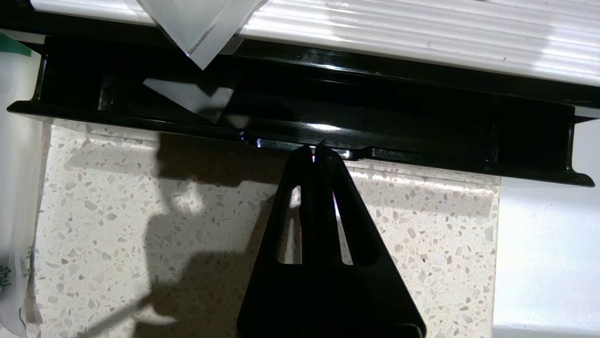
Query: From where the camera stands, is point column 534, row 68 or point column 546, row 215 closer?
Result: Point column 534, row 68
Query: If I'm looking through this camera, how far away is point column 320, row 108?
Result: 0.170 m
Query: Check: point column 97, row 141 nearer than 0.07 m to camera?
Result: No
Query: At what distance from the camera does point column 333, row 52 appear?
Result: 0.118 m
